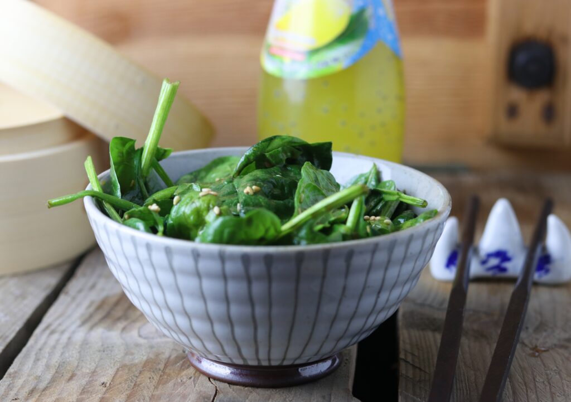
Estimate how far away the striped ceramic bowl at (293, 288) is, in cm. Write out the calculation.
Endpoints: (108, 267), (452, 205)
True size ≈ 9.5 cm
Size in pixels = √((452 - 108)² + (267 - 205)²) = 350 px
Focal length ≈ 1260 px
Depth = focal length × true size / size in pixels = 1260 × 9.5 / 350 = 34.2 cm
